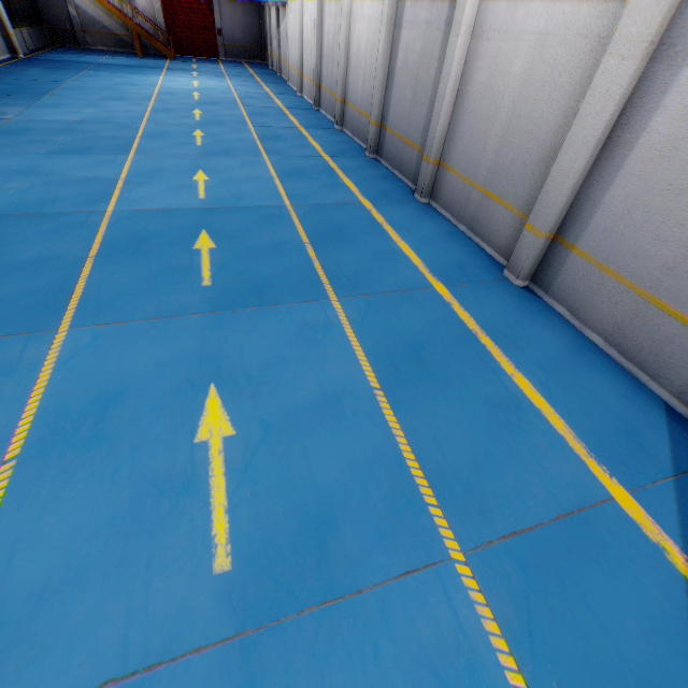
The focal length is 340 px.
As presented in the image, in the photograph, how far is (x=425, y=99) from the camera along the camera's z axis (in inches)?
353

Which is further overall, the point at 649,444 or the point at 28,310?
the point at 28,310

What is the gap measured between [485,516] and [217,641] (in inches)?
100

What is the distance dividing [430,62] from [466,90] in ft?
6.04

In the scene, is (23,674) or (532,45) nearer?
(23,674)

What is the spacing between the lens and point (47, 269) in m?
5.72

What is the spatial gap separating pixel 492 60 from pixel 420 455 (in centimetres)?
764

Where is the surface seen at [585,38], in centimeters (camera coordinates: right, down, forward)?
(355, -450, 506)

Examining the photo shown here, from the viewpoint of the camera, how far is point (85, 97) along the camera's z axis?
15047mm

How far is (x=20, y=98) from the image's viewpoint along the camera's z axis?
1389 centimetres

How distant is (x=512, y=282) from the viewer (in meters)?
6.76

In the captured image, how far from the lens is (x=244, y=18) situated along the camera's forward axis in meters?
28.9

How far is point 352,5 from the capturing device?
12258mm

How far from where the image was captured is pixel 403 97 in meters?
9.92

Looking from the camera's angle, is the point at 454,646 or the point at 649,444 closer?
the point at 454,646

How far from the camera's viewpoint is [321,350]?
193 inches

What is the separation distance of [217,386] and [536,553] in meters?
3.81

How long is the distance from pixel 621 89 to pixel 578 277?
2.55 m

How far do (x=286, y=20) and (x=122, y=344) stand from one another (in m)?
25.8

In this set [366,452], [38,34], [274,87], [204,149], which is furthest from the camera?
[38,34]

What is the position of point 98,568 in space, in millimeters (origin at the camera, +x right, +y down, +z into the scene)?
(-2017, 1840, 2824)

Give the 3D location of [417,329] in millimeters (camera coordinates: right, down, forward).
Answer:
(1164, -229, 5438)

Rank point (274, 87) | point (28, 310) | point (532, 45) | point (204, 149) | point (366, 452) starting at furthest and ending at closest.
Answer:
point (274, 87) → point (204, 149) → point (532, 45) → point (28, 310) → point (366, 452)
